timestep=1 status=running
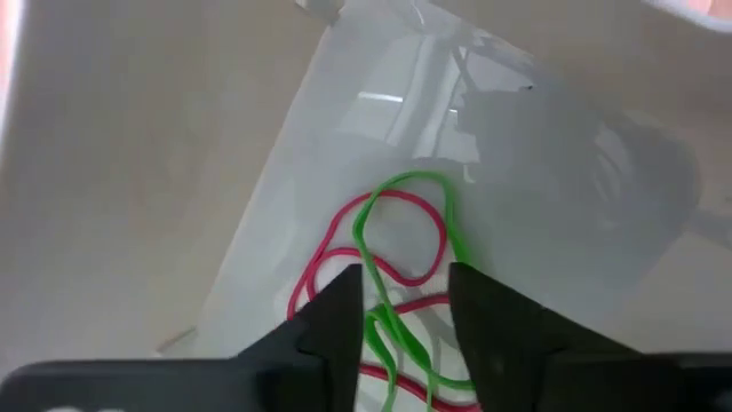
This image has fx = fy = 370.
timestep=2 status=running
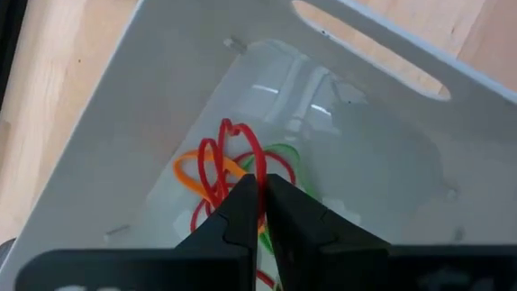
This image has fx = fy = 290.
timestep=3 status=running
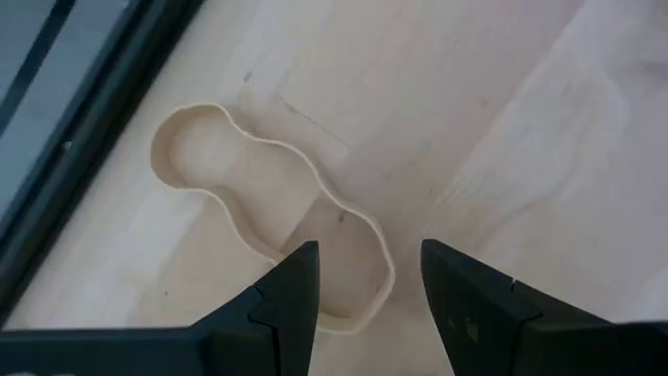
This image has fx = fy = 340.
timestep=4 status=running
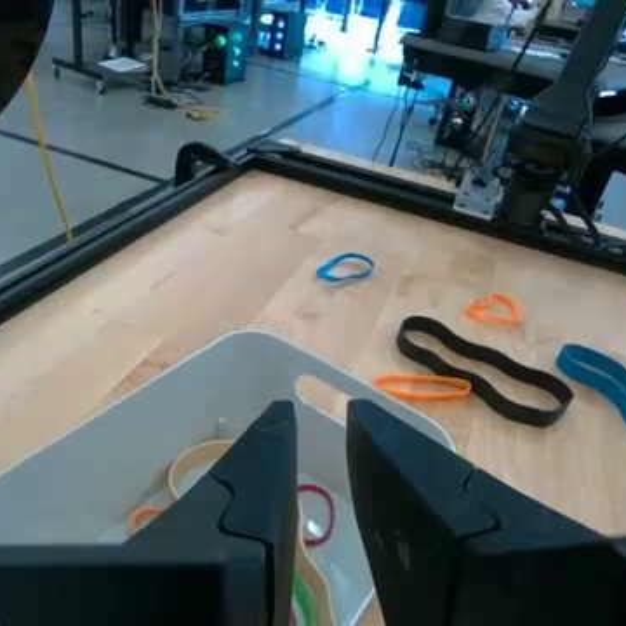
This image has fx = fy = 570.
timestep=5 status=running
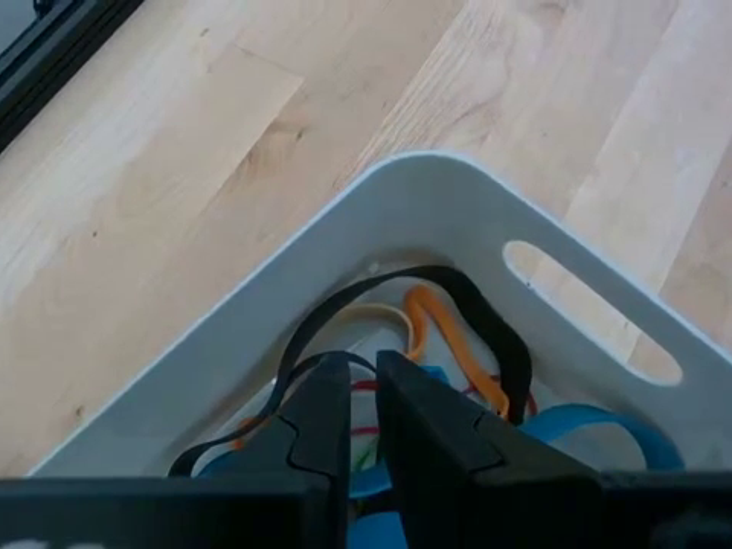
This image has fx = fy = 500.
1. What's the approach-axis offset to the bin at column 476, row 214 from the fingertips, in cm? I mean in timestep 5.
5.0 centimeters.
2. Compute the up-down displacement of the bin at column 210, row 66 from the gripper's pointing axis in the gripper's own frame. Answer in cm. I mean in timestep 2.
Up: 3.5 centimeters.
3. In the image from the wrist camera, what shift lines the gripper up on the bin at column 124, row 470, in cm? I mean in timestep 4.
Left: 8.2 centimeters; down: 11.3 centimeters.
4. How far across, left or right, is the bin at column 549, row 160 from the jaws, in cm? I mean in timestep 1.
Right: 4.4 centimeters.
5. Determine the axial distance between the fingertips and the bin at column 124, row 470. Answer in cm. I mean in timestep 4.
14.4 centimeters.
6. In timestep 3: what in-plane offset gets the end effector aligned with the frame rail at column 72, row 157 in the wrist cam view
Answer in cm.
Left: 14.5 centimeters; up: 1.4 centimeters.
